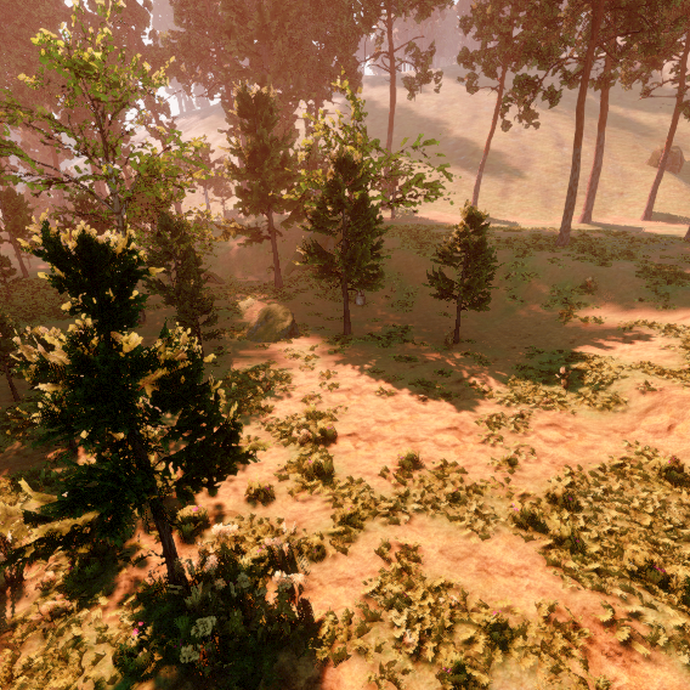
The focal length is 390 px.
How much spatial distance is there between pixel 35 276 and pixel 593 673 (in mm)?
40660

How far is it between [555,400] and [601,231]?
951 inches

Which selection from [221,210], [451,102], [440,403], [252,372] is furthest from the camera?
[451,102]

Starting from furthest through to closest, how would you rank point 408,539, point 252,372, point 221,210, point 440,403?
point 221,210
point 252,372
point 440,403
point 408,539

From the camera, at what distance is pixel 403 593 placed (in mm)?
6390

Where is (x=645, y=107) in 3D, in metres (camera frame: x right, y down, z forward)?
(55.38, -43.62, 74.97)

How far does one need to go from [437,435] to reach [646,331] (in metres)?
12.4

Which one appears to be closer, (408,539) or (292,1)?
(408,539)

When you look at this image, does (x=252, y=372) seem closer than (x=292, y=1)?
Yes

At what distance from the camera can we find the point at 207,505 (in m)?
8.78

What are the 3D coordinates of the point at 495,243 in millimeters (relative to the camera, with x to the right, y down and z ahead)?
(10873, -7304, 28860)

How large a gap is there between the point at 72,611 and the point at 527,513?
28.3 feet

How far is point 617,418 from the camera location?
1186 cm

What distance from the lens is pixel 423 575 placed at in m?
6.86

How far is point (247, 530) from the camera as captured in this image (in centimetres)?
803

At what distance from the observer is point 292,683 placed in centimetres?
527

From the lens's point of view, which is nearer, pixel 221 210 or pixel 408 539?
pixel 408 539

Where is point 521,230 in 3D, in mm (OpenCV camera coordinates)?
(14388, -9289, 32498)

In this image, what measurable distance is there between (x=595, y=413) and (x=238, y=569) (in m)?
11.3

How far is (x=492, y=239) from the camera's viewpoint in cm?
2994

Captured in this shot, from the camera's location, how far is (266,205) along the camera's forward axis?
2700cm

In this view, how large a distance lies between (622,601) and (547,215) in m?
43.7

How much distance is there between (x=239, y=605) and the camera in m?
6.35
